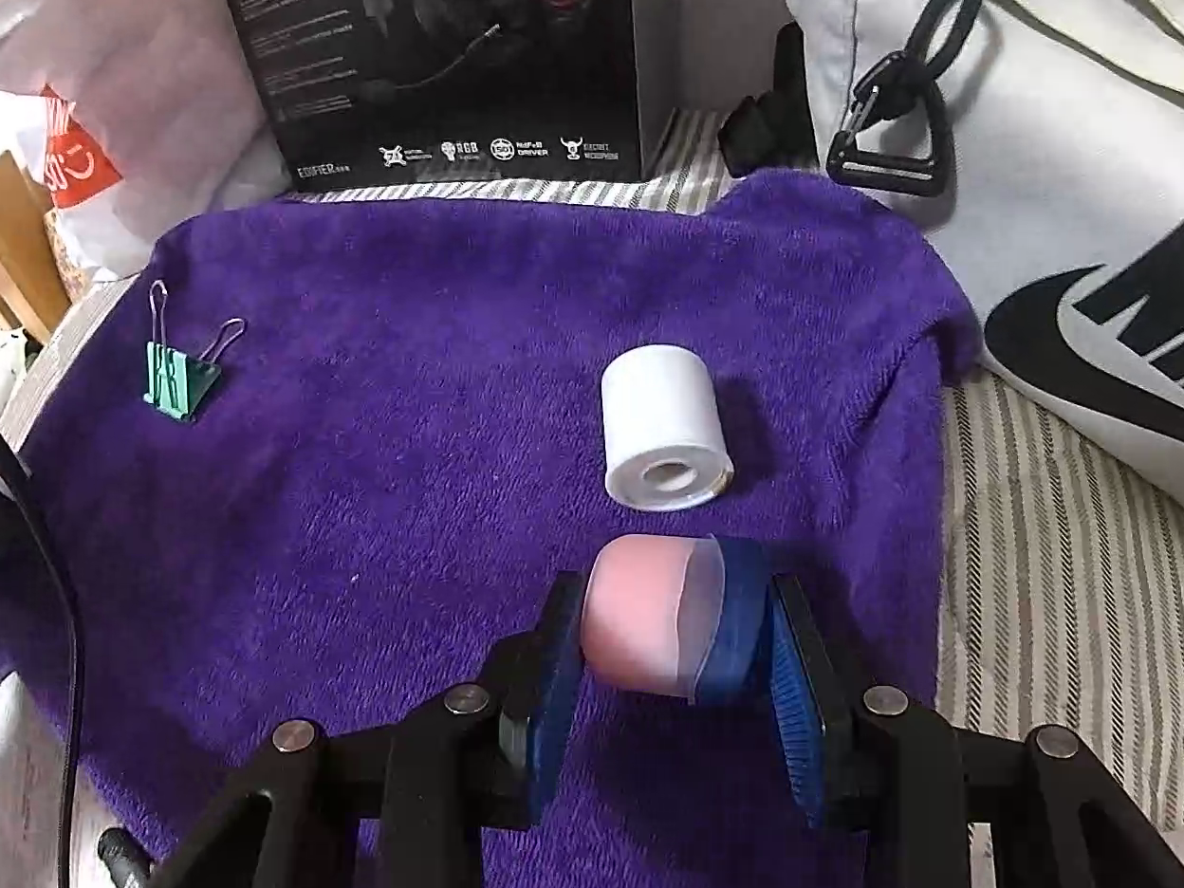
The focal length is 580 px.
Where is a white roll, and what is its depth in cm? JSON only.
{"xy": [666, 456], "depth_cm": 12.8}
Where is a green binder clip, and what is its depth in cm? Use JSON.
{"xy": [181, 379], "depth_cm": 16.3}
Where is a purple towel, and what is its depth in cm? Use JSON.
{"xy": [377, 499], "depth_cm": 14.9}
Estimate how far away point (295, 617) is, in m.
0.129
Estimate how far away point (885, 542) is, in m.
0.115
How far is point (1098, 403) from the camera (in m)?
0.136
